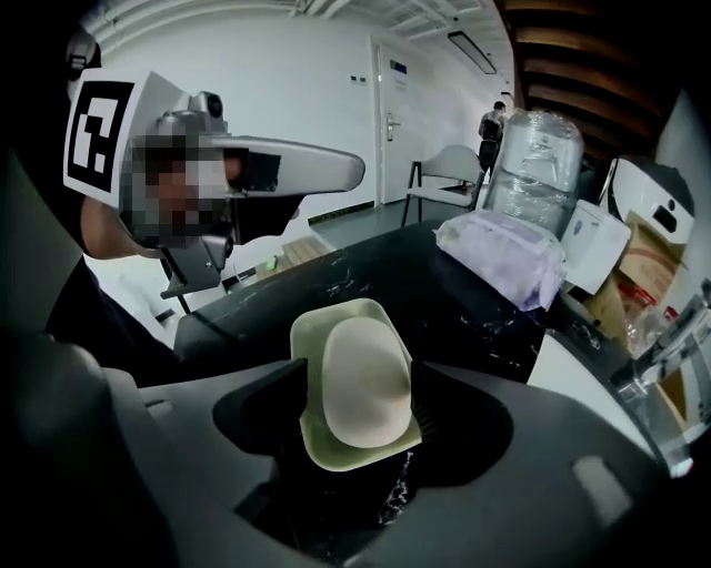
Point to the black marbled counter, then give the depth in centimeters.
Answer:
(444,323), 16.1 centimeters

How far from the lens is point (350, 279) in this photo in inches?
8.53

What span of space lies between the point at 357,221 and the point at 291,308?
183.4cm

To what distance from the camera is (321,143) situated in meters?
1.380

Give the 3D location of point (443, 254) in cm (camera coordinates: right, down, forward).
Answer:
(13.6, -4.1, 24.7)

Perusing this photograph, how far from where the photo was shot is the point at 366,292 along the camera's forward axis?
7.84 inches

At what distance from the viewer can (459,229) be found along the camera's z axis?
0.662ft

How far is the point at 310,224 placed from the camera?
185.2 centimetres

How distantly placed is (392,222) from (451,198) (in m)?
0.861

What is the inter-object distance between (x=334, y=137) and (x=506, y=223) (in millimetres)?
1909

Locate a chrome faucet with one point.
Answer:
[669, 345]

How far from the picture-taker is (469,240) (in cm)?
19.1

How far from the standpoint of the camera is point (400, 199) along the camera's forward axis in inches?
89.92

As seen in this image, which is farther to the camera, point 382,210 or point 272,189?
point 382,210

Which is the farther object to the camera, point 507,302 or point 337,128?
point 337,128

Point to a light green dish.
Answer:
[334,449]

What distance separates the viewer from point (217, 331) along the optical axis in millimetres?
165

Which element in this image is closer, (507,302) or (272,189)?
(272,189)

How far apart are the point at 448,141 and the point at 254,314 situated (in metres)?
3.296

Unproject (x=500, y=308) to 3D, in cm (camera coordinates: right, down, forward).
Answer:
(17.2, 3.5, 16.6)
